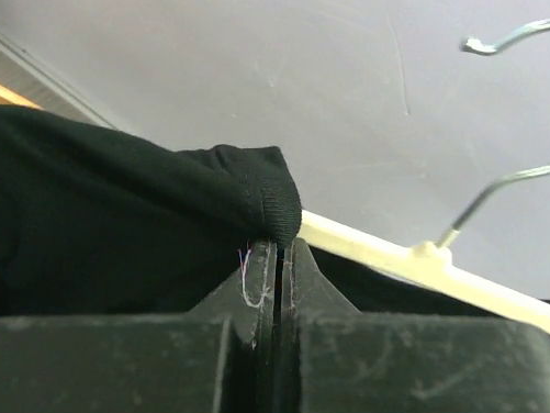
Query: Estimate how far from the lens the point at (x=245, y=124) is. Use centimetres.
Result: 63 centimetres
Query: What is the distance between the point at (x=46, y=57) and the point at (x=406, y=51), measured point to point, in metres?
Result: 0.57 metres
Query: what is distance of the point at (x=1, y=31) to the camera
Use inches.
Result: 27 inches
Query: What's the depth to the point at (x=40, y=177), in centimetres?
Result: 15 centimetres
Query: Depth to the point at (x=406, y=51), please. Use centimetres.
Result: 47 centimetres
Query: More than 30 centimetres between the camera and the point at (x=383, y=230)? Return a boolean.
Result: True
